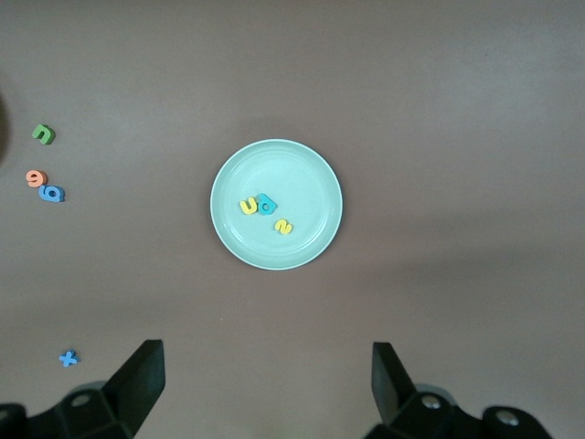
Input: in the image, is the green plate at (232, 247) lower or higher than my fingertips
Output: higher
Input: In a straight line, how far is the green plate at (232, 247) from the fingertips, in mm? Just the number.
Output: 396
